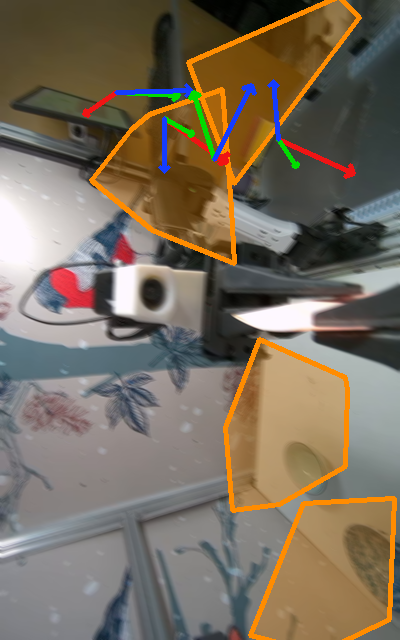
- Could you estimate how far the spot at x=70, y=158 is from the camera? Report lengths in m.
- 0.605 meters
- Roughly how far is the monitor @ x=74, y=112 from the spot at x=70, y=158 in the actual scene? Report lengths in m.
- 0.131 meters
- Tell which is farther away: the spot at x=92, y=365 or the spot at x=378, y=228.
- The spot at x=92, y=365
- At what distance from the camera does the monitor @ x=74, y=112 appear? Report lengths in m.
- 0.494 meters
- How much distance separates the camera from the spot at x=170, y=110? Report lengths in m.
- 0.552 meters
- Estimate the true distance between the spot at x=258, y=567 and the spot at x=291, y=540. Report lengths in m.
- 0.122 meters
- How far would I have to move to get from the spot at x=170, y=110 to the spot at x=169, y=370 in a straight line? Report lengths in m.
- 0.706 meters
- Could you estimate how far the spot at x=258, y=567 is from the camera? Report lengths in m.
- 0.579 meters
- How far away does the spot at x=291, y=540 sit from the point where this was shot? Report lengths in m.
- 0.641 meters
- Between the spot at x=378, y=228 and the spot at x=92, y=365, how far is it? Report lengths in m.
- 0.734 meters
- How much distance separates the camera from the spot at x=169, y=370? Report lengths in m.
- 0.740 meters
